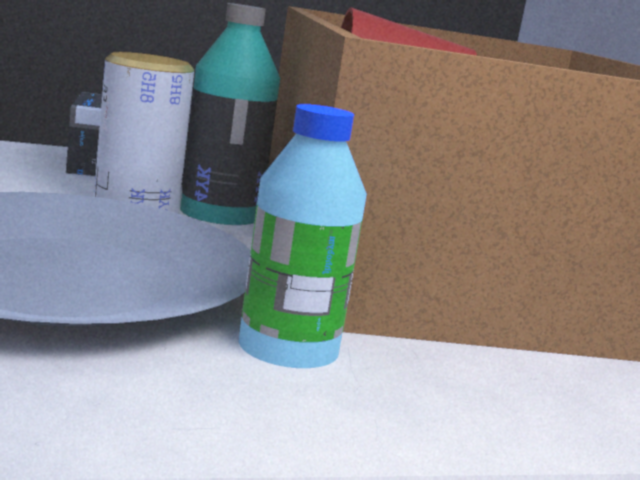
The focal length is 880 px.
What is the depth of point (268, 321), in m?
0.461
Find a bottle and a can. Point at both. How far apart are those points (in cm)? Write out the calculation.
Bottle: at (304, 245), depth: about 44.6 cm
Can: at (143, 129), depth: about 64.7 cm
Offset in the image plane: about 14.8 cm
Depth offset = 64.7 - 44.6 = 20.1 cm
Total distance = sqrt(offset in the image plane^2 + depth offset^2) = sqrt(14.8^2 + 20.1^2) = 25.0 cm
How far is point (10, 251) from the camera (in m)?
0.558
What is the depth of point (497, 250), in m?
0.519
